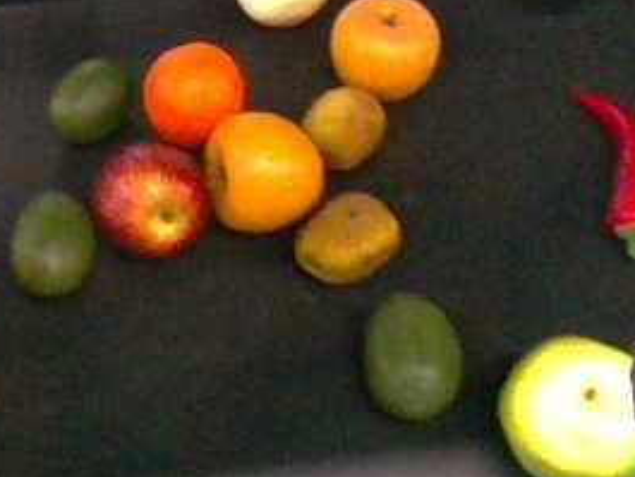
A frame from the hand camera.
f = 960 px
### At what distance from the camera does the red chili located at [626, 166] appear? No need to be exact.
28 in.

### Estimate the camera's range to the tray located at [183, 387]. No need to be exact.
I'd estimate 23 in.

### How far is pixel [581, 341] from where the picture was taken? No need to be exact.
I'd say 22 in.

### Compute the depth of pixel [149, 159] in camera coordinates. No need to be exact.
25 in or so.

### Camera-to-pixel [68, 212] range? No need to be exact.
Looks like 24 in.

